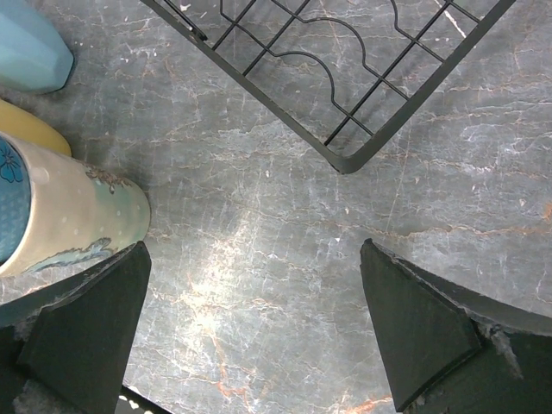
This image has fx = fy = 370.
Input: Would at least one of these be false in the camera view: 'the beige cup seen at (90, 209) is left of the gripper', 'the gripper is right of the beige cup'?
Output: no
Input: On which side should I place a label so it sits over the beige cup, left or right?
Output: left
